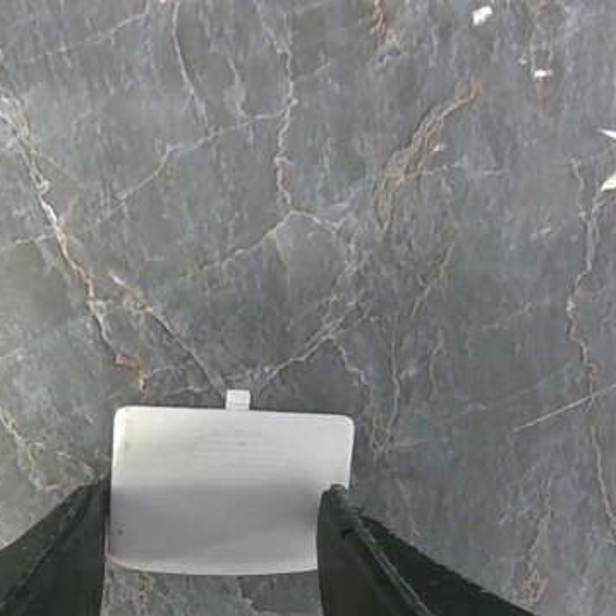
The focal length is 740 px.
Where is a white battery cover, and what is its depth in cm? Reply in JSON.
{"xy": [232, 464], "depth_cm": 15.0}
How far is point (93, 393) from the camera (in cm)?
14.7
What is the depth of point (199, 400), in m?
0.150
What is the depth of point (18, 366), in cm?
14.3
